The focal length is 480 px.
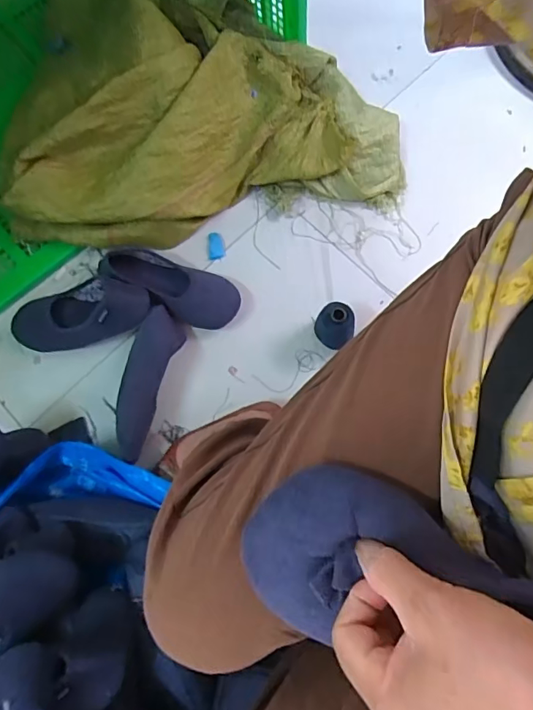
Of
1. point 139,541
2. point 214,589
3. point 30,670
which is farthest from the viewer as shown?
point 139,541

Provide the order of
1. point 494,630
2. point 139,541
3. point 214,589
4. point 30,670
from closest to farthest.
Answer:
point 494,630
point 214,589
point 30,670
point 139,541

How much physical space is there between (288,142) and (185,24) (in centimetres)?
29.0

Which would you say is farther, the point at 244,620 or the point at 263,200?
the point at 263,200

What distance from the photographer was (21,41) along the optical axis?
40.08 inches

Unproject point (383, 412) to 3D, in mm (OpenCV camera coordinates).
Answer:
(79, 38, 319)

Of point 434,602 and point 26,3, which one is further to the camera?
point 26,3

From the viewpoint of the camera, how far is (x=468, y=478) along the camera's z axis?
0.312m

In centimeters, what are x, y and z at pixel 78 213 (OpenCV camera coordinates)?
(-31.4, -24.0, 81.1)

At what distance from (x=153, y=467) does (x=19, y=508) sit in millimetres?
190

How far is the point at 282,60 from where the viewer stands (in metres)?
0.844

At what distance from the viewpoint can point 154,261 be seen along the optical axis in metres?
0.858

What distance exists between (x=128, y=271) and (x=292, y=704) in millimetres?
666

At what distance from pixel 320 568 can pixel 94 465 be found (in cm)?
57.9

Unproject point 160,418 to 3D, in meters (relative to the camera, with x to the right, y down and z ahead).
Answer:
(-0.175, 0.102, 0.823)

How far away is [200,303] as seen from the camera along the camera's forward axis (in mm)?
815

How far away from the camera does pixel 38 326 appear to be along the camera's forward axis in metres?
0.860

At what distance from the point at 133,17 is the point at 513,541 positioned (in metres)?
0.918

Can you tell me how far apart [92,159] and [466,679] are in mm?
868

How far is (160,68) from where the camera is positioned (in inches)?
29.87

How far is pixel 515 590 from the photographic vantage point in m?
0.269

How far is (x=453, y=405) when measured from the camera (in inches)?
12.42
